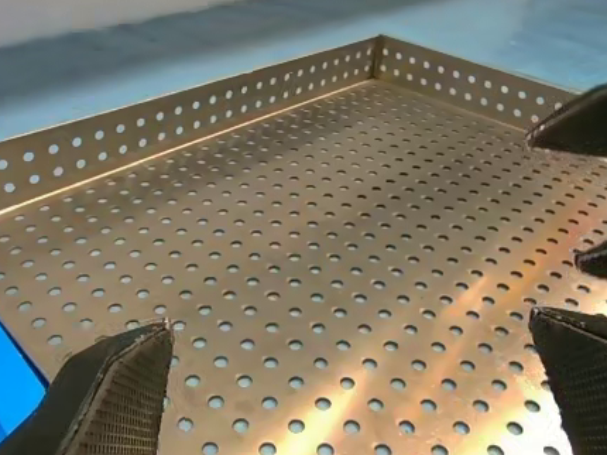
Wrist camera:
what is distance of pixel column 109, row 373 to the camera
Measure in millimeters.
76 mm

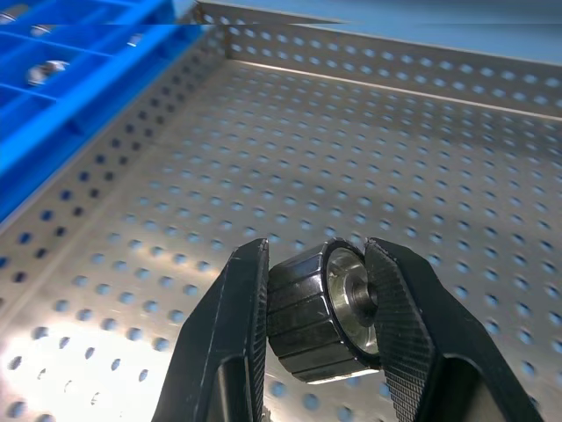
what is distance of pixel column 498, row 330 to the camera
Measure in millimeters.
188 mm

